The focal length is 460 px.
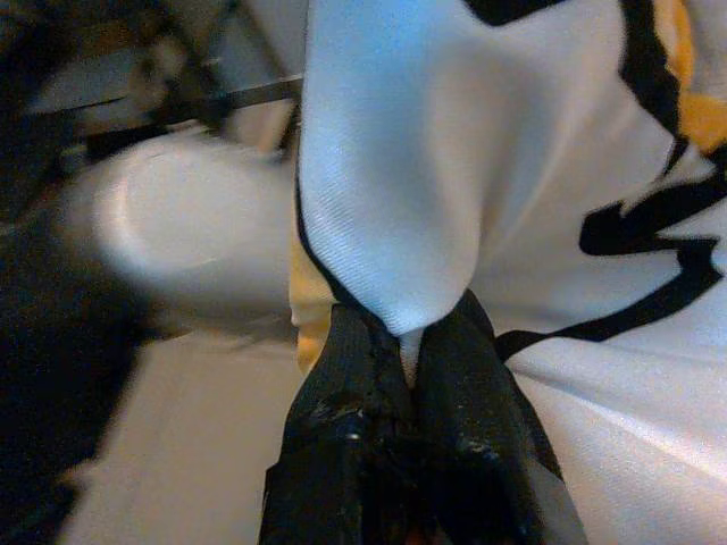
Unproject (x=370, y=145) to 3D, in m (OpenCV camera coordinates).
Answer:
(0.001, -0.018, 0.065)

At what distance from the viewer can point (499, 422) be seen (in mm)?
61

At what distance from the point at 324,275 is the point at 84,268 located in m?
0.20

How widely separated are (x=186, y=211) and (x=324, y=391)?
17.5 centimetres

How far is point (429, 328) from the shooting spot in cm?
7.3

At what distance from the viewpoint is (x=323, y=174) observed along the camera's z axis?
70mm

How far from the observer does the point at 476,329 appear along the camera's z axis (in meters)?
0.07

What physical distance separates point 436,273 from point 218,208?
0.17 m

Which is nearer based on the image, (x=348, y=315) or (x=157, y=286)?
(x=348, y=315)

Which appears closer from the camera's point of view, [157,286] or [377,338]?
[377,338]

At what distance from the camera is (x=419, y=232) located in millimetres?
69

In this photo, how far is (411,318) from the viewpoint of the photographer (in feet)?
0.24

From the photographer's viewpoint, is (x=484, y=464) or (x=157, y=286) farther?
(x=157, y=286)

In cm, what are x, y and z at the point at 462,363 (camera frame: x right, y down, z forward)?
(1.5, 1.3, 6.8)

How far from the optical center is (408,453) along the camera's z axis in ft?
0.21

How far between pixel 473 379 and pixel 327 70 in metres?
0.05

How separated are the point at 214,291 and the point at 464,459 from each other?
0.19 metres

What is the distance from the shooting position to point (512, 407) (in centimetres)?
6.3

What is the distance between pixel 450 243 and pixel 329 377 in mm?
27

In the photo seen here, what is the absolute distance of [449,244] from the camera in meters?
0.07

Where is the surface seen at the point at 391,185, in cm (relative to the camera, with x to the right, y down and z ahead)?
(0.4, -1.2, 6.7)
